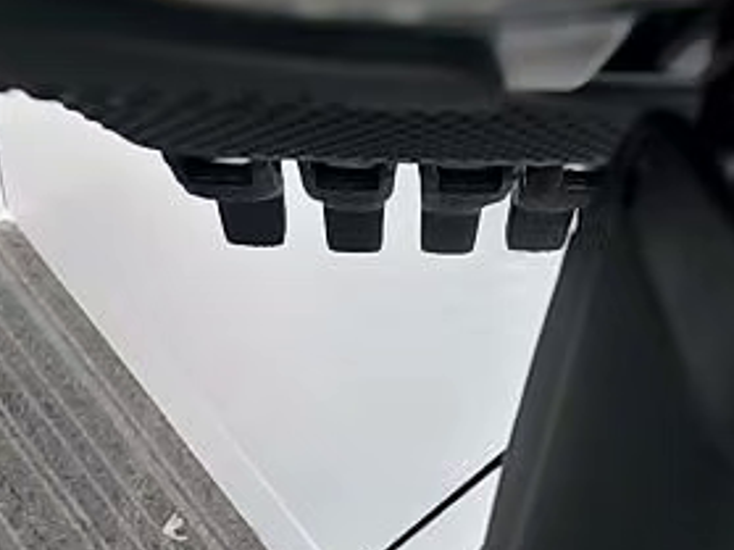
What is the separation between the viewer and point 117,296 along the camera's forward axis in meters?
0.586

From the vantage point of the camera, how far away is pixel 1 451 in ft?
1.965

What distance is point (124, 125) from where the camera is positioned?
74 millimetres

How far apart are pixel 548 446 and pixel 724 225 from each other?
0.020 metres

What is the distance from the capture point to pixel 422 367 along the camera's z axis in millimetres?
313

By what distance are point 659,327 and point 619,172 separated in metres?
0.013

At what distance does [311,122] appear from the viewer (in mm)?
68

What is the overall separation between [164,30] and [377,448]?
33.9cm

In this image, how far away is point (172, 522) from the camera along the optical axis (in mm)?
608

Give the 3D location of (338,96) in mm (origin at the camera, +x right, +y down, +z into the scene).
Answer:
(-2, -13, 60)

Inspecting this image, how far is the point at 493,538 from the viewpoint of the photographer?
6.6 centimetres

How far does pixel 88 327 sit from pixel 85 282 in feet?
0.171

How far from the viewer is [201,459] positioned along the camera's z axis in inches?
24.82

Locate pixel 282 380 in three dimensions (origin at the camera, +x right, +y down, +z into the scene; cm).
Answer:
(-4.6, 5.7, 42.8)

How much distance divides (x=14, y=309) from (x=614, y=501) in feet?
2.230

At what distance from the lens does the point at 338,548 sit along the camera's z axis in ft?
1.601

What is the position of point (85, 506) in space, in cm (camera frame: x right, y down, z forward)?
(-21.3, 17.6, 59.6)
